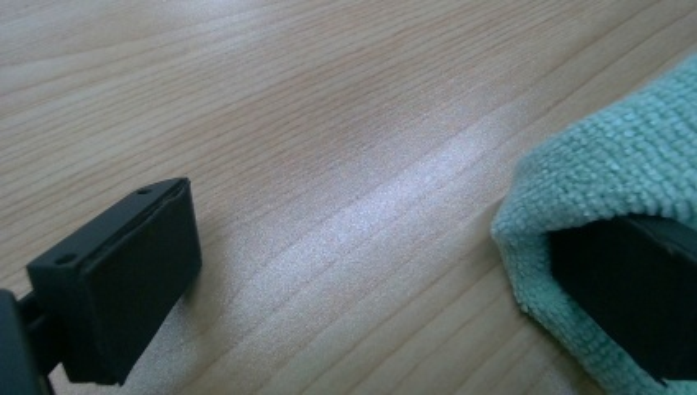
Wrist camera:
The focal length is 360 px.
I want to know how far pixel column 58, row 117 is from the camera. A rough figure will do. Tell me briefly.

112 millimeters or so.

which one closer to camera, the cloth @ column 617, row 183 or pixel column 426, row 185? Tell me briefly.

Should be the cloth @ column 617, row 183.

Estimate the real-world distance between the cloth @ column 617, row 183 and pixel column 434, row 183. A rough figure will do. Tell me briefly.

Roughly 47 millimeters.

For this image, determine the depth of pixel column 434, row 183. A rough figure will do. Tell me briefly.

Somewhere near 106 millimeters.

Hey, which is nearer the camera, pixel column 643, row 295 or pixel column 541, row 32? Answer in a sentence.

The nearer one is pixel column 643, row 295.

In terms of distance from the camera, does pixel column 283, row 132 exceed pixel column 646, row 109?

yes

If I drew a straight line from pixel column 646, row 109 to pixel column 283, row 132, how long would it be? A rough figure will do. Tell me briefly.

89 millimeters

